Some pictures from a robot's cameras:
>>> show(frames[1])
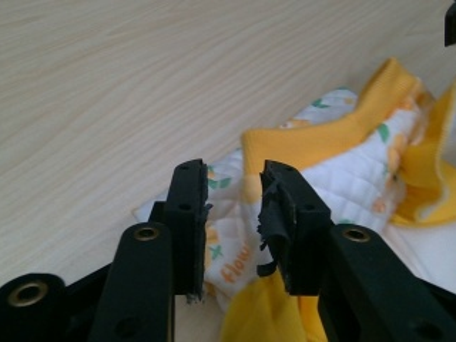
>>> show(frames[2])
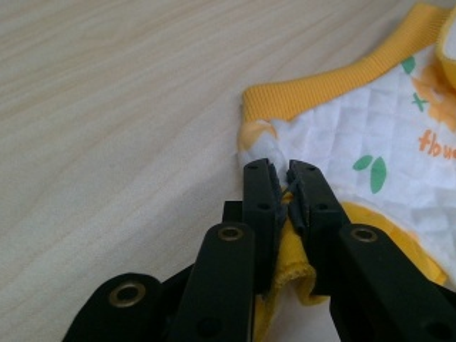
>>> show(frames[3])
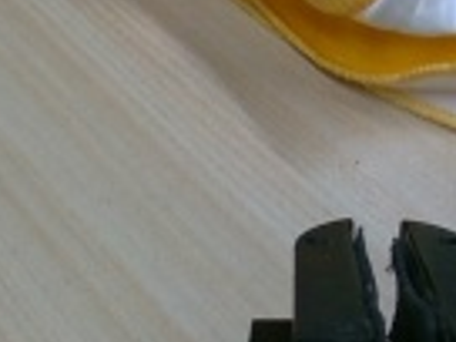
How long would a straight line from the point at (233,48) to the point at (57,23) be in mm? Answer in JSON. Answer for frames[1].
{"answer_mm": 164}

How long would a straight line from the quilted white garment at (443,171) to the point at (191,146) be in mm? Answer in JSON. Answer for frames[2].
{"answer_mm": 96}

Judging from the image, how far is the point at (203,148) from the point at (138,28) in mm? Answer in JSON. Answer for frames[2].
{"answer_mm": 72}

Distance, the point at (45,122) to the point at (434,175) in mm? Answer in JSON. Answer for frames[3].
{"answer_mm": 98}

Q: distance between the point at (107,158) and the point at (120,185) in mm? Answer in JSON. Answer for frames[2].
{"answer_mm": 13}

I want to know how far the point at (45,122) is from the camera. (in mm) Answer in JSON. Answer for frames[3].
{"answer_mm": 192}

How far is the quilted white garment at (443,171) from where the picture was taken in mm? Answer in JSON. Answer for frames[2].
{"answer_mm": 98}

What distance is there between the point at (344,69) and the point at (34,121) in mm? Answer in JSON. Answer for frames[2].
{"answer_mm": 129}

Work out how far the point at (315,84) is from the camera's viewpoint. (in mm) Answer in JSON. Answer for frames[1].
{"answer_mm": 290}

